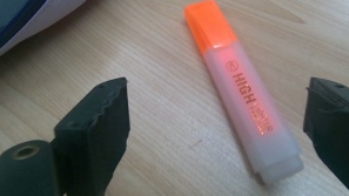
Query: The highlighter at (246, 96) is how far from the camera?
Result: roughly 13.8 centimetres
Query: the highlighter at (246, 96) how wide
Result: roughly 2.4 centimetres
